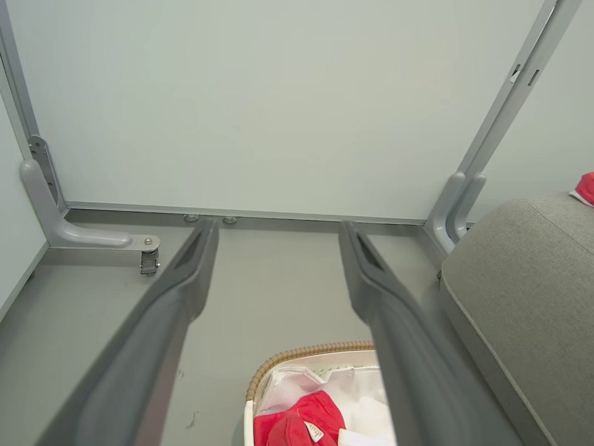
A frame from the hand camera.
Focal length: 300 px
**Question:** Am I right that the surface at <292, 334> is closer to the camera than the basket located at <301, 355>, or not?
**Answer:** No.

**Question:** Am I right that the surface at <305, 311> is closer to the camera than the surface at <521, 289>, or not?
**Answer:** No.

**Question:** Am I right that the surface at <547, 235> is closer to the camera than the surface at <195, 331>, or not?
**Answer:** Yes.

**Question:** Quick sanity check: the surface at <73, 118> more than 0.3 meters out from the camera?
**Answer:** Yes.

